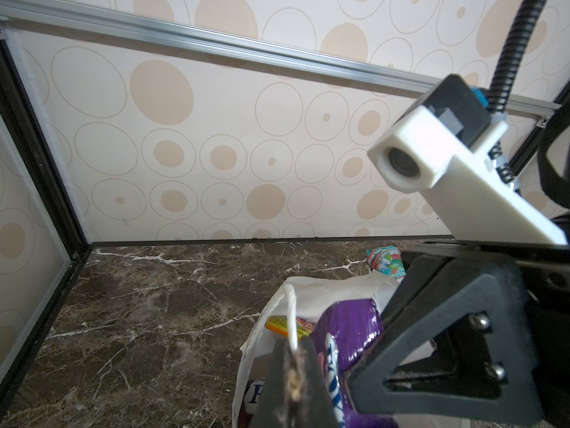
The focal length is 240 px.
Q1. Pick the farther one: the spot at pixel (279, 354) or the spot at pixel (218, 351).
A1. the spot at pixel (218, 351)

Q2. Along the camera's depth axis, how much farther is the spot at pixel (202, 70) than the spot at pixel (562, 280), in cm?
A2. 34.9 centimetres

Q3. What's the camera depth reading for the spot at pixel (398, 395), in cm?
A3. 10.4 centimetres

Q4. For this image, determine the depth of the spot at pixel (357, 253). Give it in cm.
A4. 69.3 centimetres

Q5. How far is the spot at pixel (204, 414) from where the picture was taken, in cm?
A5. 36.1 centimetres

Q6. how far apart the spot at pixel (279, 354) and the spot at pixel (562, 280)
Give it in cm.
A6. 11.5 centimetres

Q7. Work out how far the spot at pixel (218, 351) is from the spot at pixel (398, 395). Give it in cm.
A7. 40.0 centimetres

